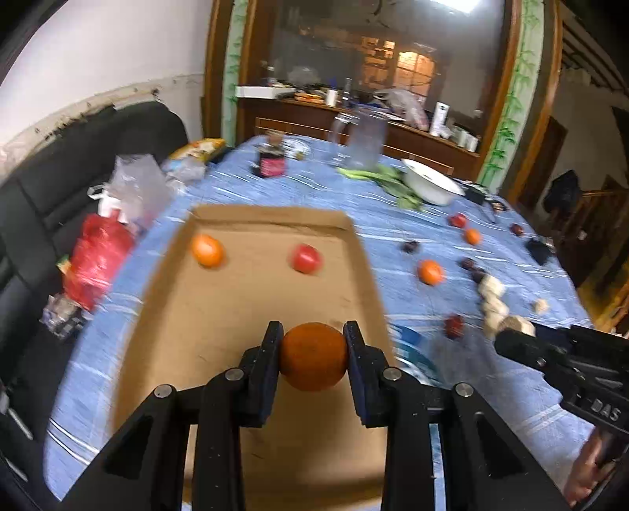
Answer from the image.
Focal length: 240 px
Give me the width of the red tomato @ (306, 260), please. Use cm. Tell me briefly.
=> 3.2 cm or so.
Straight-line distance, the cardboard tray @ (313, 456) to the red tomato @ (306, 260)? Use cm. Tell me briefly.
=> ~18.6 cm
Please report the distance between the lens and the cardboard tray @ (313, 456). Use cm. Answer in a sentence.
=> The depth is 13.4 cm.
